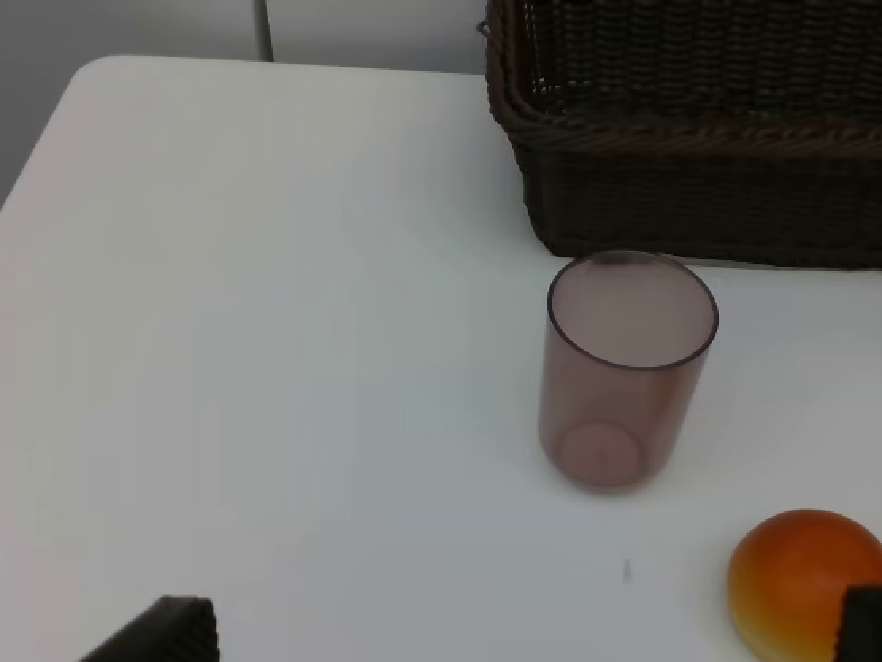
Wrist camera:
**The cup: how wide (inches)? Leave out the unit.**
2.5

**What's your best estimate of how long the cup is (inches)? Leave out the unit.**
4.3

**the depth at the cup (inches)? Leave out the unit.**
17.3

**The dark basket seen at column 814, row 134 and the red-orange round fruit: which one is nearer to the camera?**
red-orange round fruit

